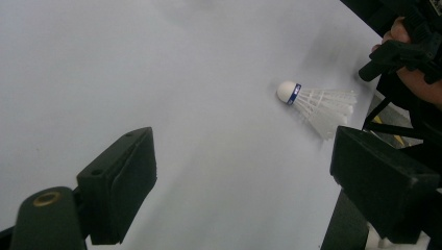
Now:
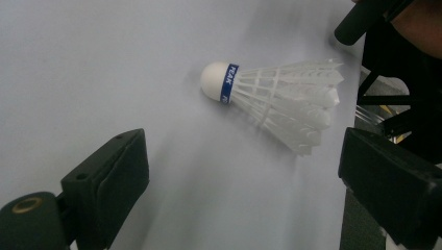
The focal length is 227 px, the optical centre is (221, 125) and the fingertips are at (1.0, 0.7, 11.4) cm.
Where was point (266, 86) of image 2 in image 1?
[315, 99]
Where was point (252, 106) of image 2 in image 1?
[305, 108]
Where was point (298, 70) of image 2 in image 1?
[334, 93]
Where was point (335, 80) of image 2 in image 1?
[352, 102]
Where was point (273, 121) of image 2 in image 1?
[314, 118]
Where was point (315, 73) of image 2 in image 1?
[343, 96]
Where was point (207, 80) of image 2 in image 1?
[282, 90]
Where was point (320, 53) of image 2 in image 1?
[347, 83]
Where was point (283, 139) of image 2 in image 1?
[317, 128]
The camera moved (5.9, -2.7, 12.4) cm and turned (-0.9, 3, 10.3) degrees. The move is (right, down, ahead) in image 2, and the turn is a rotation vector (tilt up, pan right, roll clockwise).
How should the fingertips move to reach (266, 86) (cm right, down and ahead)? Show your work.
Same point in image 1: (315, 99)
Lens distortion: small, but the point shifts too little to triangulate reliably
Depth ~ 13.4 cm
Right of the camera = (x - centre x) * depth / focal length = (266 - 221) * 13.4 / 227 = 2.7 cm
Down from the camera = (y - centre y) * depth / focal length = (86 - 125) * 13.4 / 227 = -2.3 cm
Offset = (right, down, depth) - fingertips = (2.7, -2.3, 13.4) - (1.0, 0.7, 11.4) = (1.7, -3.0, 2.0) cm
Between the fingers? no
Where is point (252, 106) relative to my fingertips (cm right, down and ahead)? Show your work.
Same point in image 1: (305, 108)
Lens distortion: small
With the camera's turn undone = (305, 108) rotated by (0.9, -3, -10.3) degrees = (287, 91)
Shift in x = 287 - 252 = 35 px
Pixels from centre = 287 - 221 = 66 px
Depth = (focal length * move right - pixels from centre * move ahead) / shift = (227 * 5.9 - 66 * 12.4) / 35 = (1339.3 - 818.4) / 35 = 520.9 / 35 = 14.9 cm
Right of the camera = (x - centre x) * depth / focal length = (252 - 221) * 14.9 / 227 = 2.0 cm
Down from the camera = (y - centre y) * depth / focal length = (106 - 125) * 14.9 / 227 = -1.2 cm
Offset = (right, down, depth) - fingertips = (2.0, -1.2, 14.9) - (1.0, 0.7, 11.4) = (1.0, -1.9, 3.5) cm
Between the fingers? no
